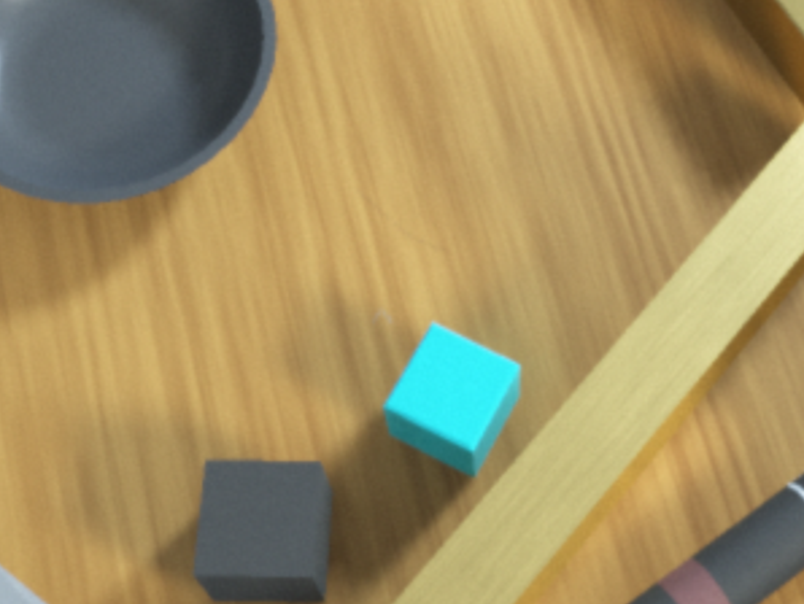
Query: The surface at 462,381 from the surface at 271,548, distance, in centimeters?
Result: 5 cm
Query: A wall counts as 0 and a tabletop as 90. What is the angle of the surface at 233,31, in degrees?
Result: 48 deg
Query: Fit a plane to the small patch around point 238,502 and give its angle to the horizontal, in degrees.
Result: 0 deg
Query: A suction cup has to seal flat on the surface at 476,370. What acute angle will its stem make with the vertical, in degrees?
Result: 0 deg
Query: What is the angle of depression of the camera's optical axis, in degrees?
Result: 68 deg
